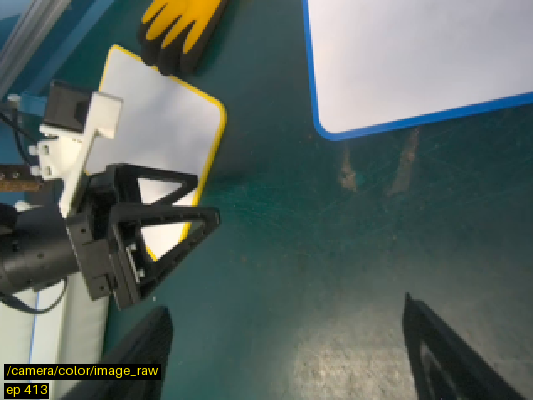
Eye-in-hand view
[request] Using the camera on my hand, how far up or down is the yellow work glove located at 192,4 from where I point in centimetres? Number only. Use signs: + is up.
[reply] 10.0
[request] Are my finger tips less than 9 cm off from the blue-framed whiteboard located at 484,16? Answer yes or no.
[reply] no
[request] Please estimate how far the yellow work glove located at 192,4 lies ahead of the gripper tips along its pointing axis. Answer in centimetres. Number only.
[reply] 29.4
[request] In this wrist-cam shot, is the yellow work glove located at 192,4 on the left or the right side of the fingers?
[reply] left
